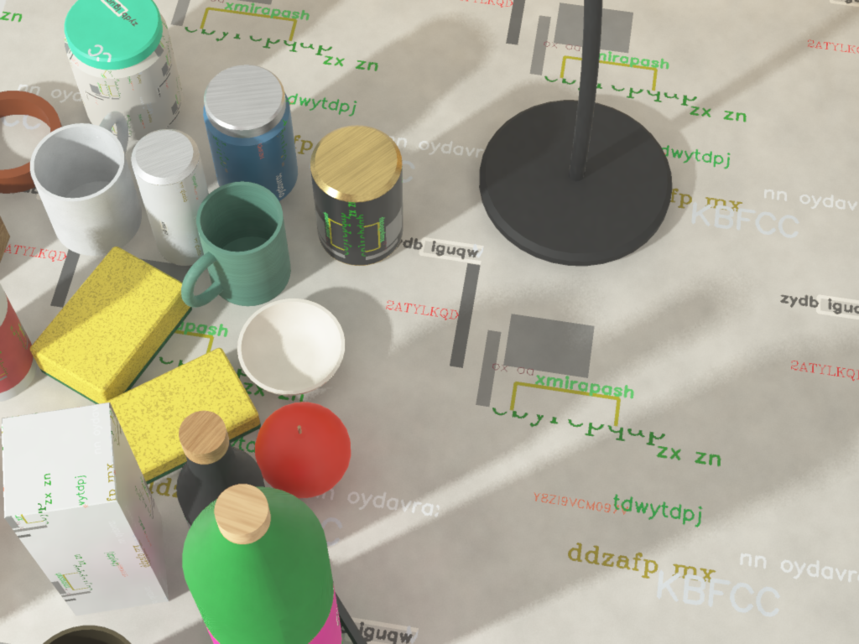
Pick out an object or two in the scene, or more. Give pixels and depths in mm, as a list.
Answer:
- jar (251,129): 1159 mm
- mug (83,173): 1255 mm

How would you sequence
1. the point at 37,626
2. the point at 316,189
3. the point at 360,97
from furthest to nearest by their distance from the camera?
the point at 360,97
the point at 316,189
the point at 37,626

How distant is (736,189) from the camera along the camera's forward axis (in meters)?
1.277

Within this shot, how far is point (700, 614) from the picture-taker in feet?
3.599

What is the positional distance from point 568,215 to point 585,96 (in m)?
0.124

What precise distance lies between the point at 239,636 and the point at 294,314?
375 mm

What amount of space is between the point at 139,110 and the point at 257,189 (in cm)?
15.6

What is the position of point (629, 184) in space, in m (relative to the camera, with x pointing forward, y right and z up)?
(1.257, 0.175, 0.120)

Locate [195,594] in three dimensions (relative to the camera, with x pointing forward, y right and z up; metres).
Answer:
(0.859, -0.139, -0.162)

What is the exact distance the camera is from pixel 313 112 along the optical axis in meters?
1.311

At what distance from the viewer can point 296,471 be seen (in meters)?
1.085

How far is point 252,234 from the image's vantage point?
1.241m

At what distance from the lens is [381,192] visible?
3.754 ft

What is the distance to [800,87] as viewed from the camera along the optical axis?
1.329 metres

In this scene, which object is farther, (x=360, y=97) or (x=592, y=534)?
(x=360, y=97)

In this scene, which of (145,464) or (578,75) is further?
(578,75)

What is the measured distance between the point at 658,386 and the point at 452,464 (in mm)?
185

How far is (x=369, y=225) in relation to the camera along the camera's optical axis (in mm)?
1177
